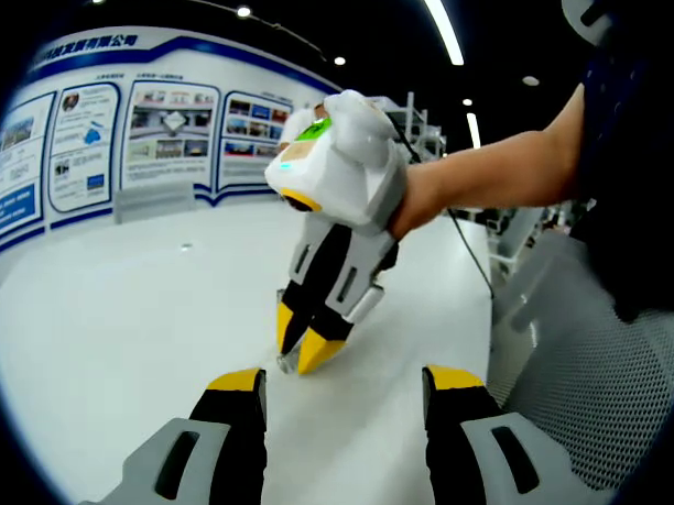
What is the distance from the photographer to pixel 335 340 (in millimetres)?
163

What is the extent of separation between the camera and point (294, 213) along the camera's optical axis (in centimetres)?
98.1

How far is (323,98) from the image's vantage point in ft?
9.222

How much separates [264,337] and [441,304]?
254 mm

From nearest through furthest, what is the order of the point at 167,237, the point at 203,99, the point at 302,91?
the point at 167,237 < the point at 203,99 < the point at 302,91

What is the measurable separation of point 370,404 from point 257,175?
264.1 cm

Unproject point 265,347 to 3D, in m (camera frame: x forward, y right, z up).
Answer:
(0.210, -0.070, -0.093)

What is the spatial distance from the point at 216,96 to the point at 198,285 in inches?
91.75

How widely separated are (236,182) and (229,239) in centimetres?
201.6

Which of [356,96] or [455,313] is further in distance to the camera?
[455,313]

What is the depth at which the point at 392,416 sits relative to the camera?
14.3 centimetres

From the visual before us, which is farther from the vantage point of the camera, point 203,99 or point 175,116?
point 203,99

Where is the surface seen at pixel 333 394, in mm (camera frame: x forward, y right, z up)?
(163, -3, -114)

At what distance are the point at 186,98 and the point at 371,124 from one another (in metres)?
2.380

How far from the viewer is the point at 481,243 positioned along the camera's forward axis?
0.800m

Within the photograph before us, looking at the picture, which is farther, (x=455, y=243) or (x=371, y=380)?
(x=455, y=243)

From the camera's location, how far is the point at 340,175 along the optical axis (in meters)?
0.118

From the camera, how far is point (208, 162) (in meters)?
1.916

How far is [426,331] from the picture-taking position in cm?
25.6

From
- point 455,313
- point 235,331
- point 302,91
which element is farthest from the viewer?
point 302,91

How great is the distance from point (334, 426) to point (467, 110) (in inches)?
201.29

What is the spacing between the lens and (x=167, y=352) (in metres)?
0.169

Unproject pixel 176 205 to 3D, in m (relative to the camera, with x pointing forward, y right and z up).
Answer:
(0.883, -0.742, 0.227)
